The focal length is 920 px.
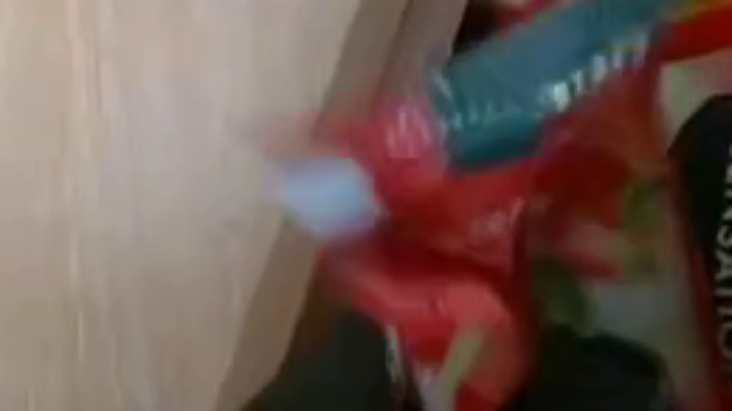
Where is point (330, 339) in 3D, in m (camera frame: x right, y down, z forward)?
(-0.004, 0.013, 0.093)

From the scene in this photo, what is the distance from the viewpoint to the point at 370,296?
0.09m

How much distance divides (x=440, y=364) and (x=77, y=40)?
101mm

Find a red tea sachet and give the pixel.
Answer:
(457,184)

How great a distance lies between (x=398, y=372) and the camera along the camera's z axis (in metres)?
0.09

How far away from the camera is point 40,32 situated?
0.519 ft

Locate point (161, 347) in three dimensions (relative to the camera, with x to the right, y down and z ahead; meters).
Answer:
(-0.035, 0.024, 0.158)

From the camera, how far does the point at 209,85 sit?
0.543 ft

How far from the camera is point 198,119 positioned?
16.4cm

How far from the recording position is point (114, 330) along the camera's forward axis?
15.6 centimetres

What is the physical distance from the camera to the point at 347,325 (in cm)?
9.5

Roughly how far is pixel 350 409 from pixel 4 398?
0.10 meters

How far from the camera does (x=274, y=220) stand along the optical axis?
0.544 ft
